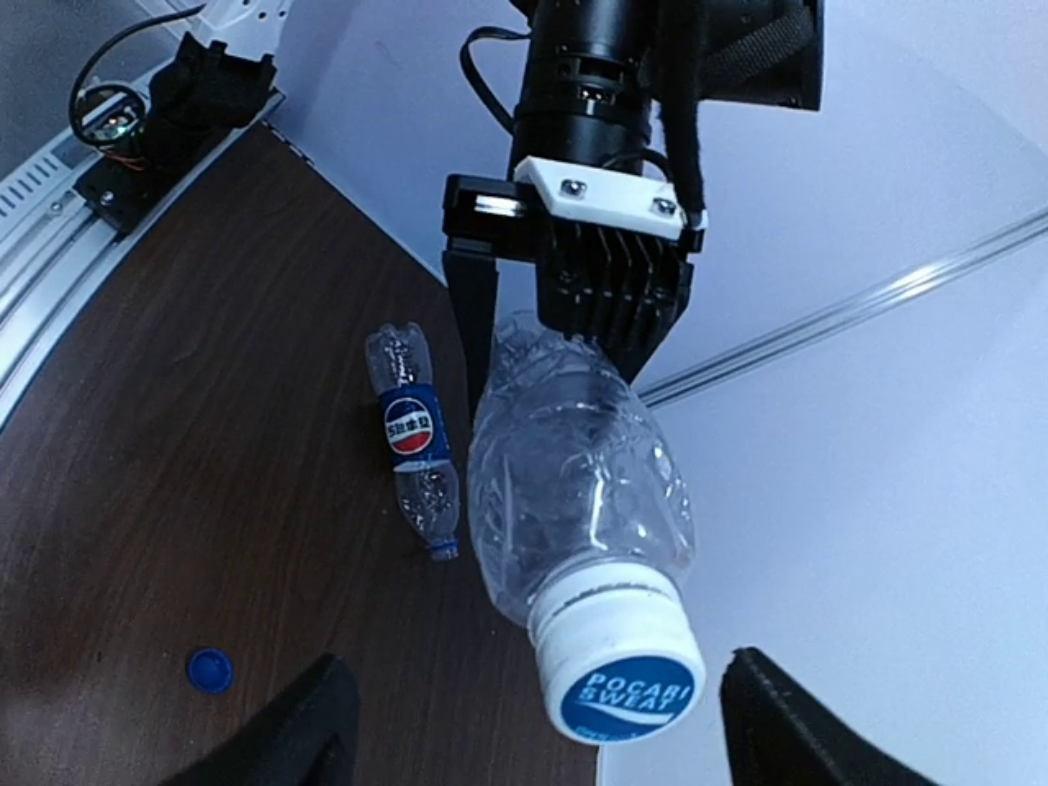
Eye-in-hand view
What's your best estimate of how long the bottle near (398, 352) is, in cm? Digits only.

23.0

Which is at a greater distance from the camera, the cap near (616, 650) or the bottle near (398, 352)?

bottle

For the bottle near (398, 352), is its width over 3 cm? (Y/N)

Y.

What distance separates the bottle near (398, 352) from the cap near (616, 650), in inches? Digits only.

18.4

